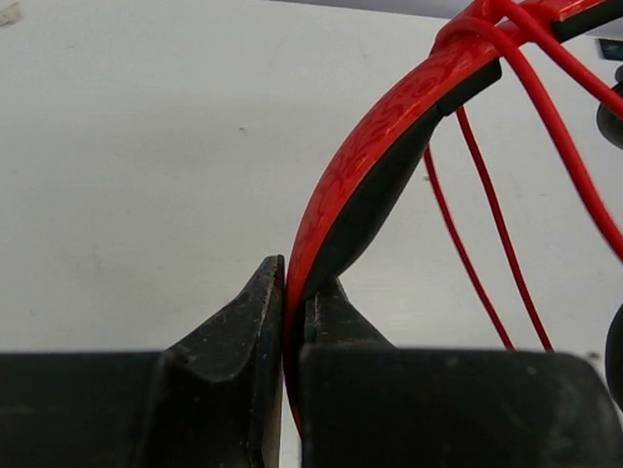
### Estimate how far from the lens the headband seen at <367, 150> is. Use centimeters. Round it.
10 centimeters

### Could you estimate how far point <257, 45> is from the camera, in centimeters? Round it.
54 centimeters

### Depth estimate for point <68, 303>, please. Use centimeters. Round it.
44 centimeters

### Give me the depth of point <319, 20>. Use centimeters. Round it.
56 centimeters

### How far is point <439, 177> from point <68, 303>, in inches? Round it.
15 inches

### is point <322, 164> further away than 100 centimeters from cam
no

